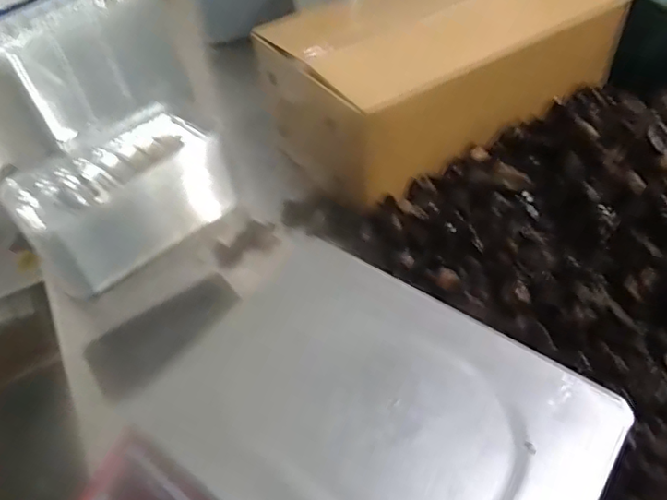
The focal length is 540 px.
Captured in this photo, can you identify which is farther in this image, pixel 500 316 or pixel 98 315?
pixel 98 315

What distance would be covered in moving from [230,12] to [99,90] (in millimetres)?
504

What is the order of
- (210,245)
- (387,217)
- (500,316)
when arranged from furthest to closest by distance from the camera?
(210,245)
(387,217)
(500,316)

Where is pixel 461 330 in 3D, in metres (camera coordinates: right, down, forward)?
(0.099, 0.062, 0.425)

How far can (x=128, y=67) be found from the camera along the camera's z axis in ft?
2.148

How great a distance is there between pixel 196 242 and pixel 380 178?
0.242 meters

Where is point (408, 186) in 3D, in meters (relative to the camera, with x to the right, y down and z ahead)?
(0.089, -0.076, 0.644)

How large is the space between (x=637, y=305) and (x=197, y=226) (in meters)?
0.485

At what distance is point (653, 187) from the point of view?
0.493m

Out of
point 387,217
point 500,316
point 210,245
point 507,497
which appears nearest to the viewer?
point 507,497

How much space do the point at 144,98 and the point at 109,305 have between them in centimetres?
26.4

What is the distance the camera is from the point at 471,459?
1.196ft

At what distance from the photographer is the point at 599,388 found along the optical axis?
0.393m

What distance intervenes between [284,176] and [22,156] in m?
0.323

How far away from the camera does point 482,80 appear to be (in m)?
0.599

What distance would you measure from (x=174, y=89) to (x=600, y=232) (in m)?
0.553

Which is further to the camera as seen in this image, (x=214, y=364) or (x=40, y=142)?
(x=40, y=142)

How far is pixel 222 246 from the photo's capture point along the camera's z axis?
0.669 metres

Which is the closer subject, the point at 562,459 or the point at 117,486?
the point at 562,459

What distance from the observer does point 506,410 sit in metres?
0.383

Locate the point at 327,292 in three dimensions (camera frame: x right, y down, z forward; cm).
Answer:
(-0.5, 3.6, 46.9)

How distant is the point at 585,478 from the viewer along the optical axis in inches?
13.73

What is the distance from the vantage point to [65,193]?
2.065ft
